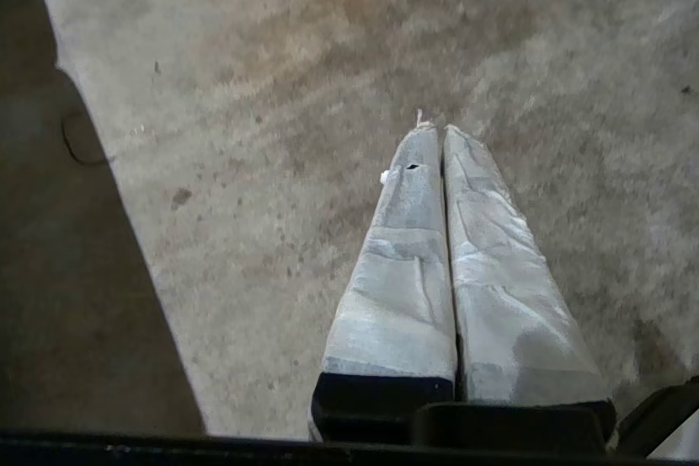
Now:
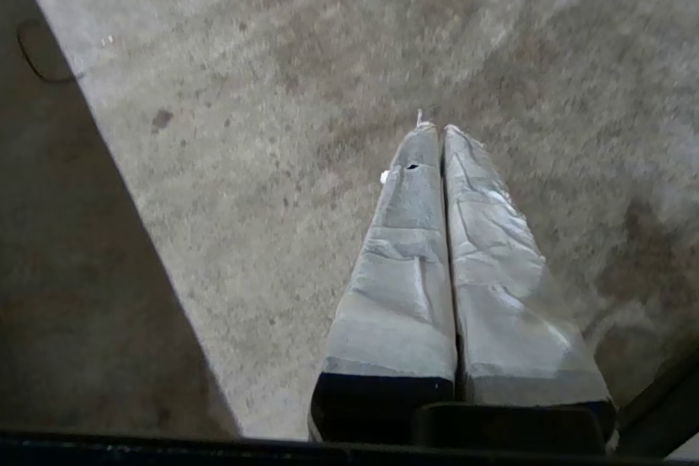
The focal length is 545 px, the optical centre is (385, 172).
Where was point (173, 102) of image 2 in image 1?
[193, 182]
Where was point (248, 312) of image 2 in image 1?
[249, 377]
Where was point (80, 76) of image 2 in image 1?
[112, 159]
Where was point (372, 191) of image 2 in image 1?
hidden
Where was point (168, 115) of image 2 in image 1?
[187, 193]
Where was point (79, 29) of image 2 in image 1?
[116, 119]
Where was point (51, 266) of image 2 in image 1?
[65, 331]
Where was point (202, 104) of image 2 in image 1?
[218, 184]
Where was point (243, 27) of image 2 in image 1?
[259, 120]
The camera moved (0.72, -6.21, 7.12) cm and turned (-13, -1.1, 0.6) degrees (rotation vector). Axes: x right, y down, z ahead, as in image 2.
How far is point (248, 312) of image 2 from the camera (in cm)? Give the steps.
In image 1: (249, 377)
Lens distortion: small
Corrected for the turn = (249, 377) rotated by (13, 1.1, -0.6) degrees = (269, 246)
Shift in y = 246 - 312 = -66 px
Pixels from centre = 246 - 172 = 74 px
Depth = (focal length * move down - pixels from centre * move ahead) / shift = (545 * (-6.21) - 74 * 7.12) / (-66) = (-3384.45 - 526.88) / (-66) = -3911.33 / (-66) = 59.3 cm
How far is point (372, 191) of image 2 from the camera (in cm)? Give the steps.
In image 1: hidden, so can't triangulate
Depth by eye ≈ 59.6 cm
